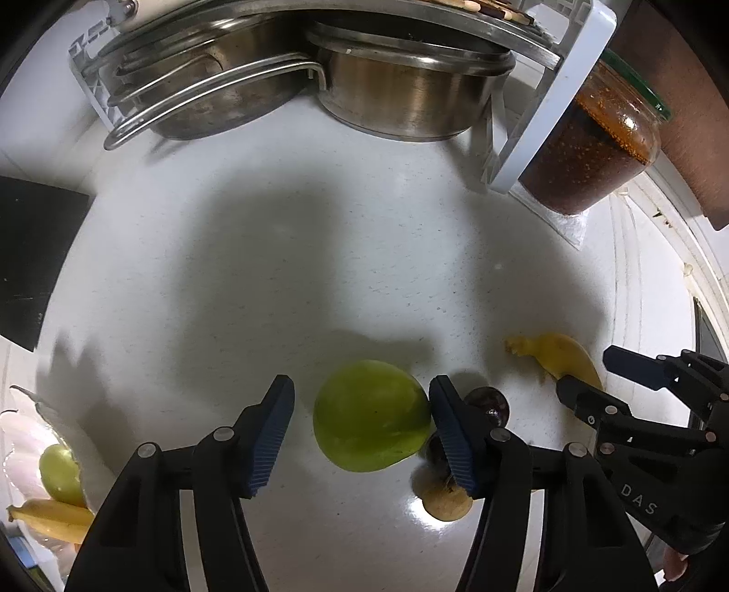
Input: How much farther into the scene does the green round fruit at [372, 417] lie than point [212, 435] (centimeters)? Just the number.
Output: 2.2
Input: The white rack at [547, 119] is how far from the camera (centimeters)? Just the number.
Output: 9.3
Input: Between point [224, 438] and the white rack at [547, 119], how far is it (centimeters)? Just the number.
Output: 19.2
